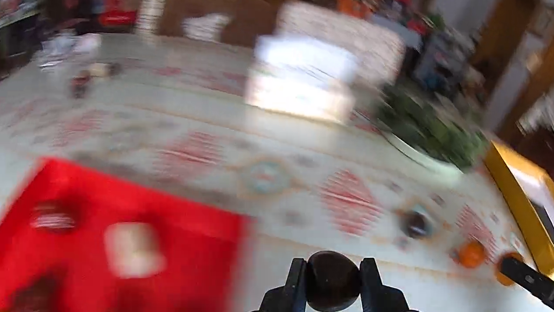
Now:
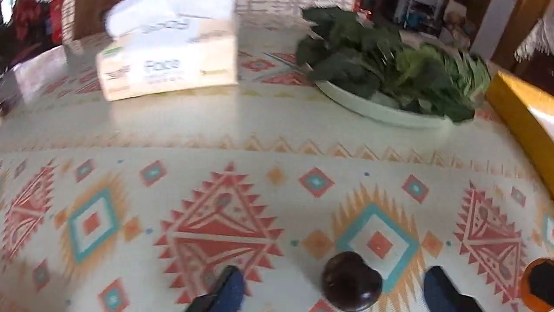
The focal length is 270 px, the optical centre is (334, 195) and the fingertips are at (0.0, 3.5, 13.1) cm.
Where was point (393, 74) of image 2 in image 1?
[430, 137]
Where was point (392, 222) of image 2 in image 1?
[428, 211]
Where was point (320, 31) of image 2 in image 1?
[389, 102]
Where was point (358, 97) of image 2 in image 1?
[410, 146]
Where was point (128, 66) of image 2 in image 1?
[275, 88]
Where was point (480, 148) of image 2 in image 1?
[473, 188]
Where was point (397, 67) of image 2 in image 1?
[431, 132]
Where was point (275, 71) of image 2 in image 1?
[360, 121]
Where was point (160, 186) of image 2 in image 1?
[308, 168]
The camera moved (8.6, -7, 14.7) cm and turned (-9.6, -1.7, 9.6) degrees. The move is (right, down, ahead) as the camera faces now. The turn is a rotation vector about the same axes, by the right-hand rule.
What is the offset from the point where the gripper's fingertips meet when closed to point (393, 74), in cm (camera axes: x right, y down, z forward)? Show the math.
Match in image 1: (430, 137)
Lens distortion: too large to triangulate
Depth by eye: about 21.5 cm
Right of the camera: about 5.2 cm
Down from the camera: about -10.6 cm
Offset = (right, down, depth) - fingertips = (5.2, -10.6, 21.5) - (0.0, 3.5, 13.1) = (5.2, -14.1, 8.4) cm
Between the fingers? no
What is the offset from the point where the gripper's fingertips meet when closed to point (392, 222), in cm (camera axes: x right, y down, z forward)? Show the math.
Match in image 1: (428, 211)
Lens distortion: small
With the camera's turn undone = (428, 211) rotated by (9.6, 1.7, -9.6) degrees = (436, 149)
Parallax in y = 149 - 222 = -73 px
Pixels from centre = 149 - 195 = -46 px
Depth = (focal length * move down - pixels from centre * move ahead) / parallax = (270 * (-7) - (-46) * 14.7) / (-73) = (-1890 - (-676.2)) / (-73) = -1213.8 / (-73) = 16.6 cm
Right of the camera = (x - centre x) * depth / focal length = (392 - 334) * 16.6 / 270 = 3.6 cm
Down from the camera = (y - centre y) * depth / focal length = (222 - 195) * 16.6 / 270 = 1.7 cm
Offset = (right, down, depth) - fingertips = (3.6, 1.7, 16.6) - (0.0, 3.5, 13.1) = (3.6, -1.8, 3.5) cm
Between the fingers? no
